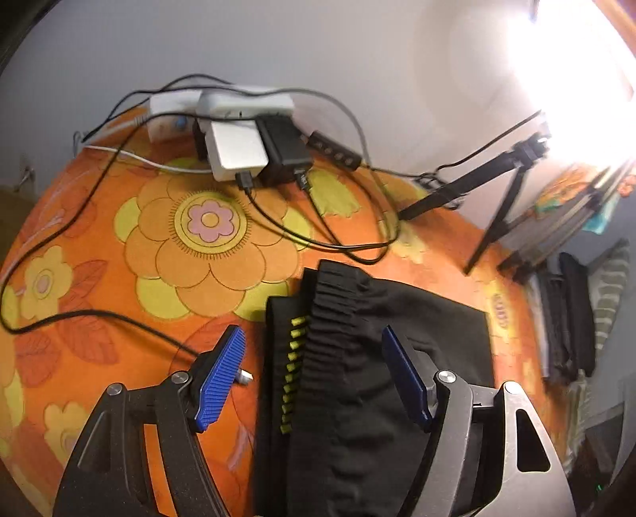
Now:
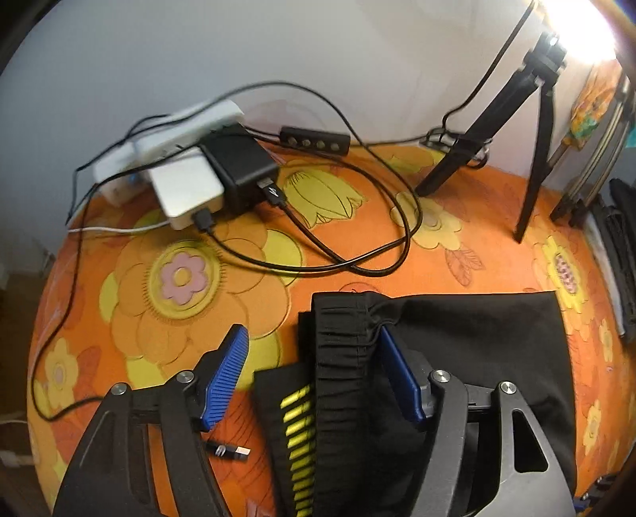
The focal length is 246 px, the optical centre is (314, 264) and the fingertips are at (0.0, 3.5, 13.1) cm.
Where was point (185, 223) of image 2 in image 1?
[226, 177]
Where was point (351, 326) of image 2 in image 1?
[344, 285]
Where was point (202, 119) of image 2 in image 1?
[266, 101]
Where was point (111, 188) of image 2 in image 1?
[159, 123]
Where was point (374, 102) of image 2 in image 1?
[389, 138]
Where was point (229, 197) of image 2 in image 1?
[267, 171]
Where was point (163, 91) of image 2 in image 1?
[218, 60]
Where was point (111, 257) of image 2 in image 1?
[135, 184]
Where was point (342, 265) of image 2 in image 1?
[341, 247]
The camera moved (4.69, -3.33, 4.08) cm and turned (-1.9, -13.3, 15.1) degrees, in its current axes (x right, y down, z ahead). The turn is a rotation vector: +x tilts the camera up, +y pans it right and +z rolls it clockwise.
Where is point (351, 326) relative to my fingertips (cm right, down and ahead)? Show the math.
Same point in image 1: (344, 285)
Lens distortion: small
With the camera's turn undone = (344, 285) rotated by (1.9, 13.3, -15.1) degrees = (408, 261)
Parallax in y = 261 - 326 = -65 px
Pixels from centre = 261 - 264 = -3 px
Depth = (focal length * move down - pixels from centre * move ahead) / parallax = (246 * (-3.33) - (-3) * 4.08) / (-65) = (-819.18 - (-12.24)) / (-65) = -806.94 / (-65) = 12.4 cm
Right of the camera = (x - centre x) * depth / focal length = (351 - 314) * 12.4 / 246 = 1.9 cm
Down from the camera = (y - centre y) * depth / focal length = (326 - 264) * 12.4 / 246 = 3.1 cm
Offset = (right, down, depth) - fingertips = (1.9, 3.1, 12.4) - (0.0, 3.5, 13.1) = (1.9, -0.4, -0.7) cm
Between the fingers? yes
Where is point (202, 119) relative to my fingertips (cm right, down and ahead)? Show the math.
Same point in image 1: (266, 101)
Lens distortion: large, but it has little effect on this depth
With the camera's turn undone = (266, 101) rotated by (1.9, 13.3, -15.1) degrees = (282, 106)
Parallax in x = 282 - 202 = 80 px
Pixels from centre = 282 - 314 = -32 px
Depth = (focal length * move right - pixels from centre * move ahead) / parallax = (246 * 4.69 - (-32) * 4.08) / 80 = (1153.74 - (-130.56)) / 80 = 1284.3 / 80 = 16.1 cm
Right of the camera ≈ -9.3 cm
Down from the camera ≈ -12.0 cm
Offset = (right, down, depth) - fingertips = (-9.3, -12.0, 16.1) - (0.0, 3.5, 13.1) = (-9.3, -15.5, 3.0) cm
Between the fingers? no
